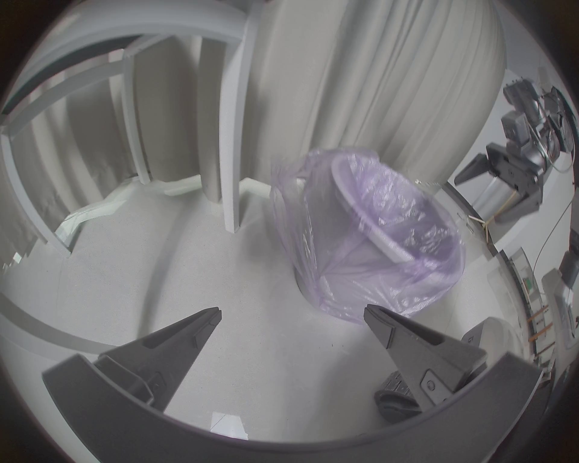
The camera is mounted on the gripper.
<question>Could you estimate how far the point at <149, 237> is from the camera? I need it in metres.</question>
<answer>0.300 metres</answer>
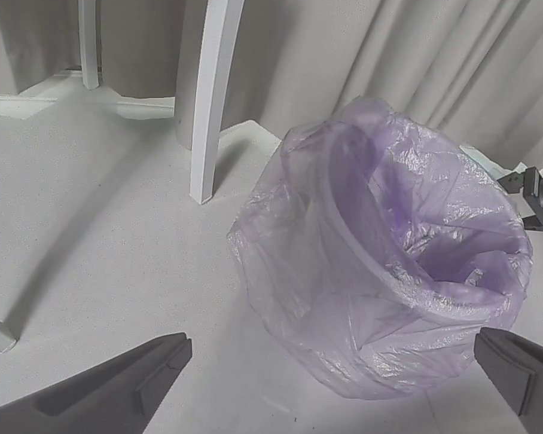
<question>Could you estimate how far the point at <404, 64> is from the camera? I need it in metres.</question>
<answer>0.448 metres</answer>
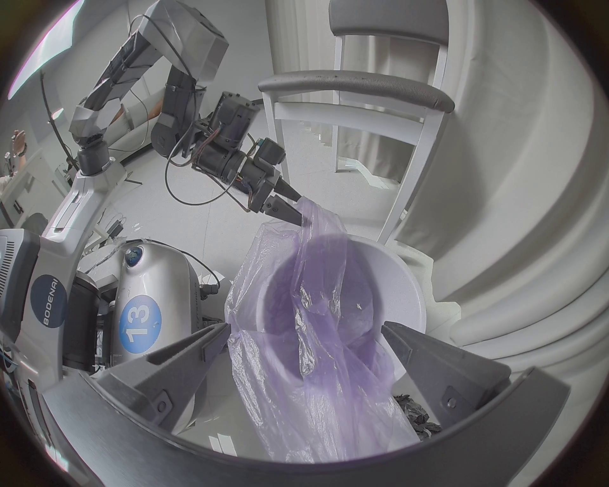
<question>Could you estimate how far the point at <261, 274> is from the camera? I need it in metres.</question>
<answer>0.216 metres</answer>
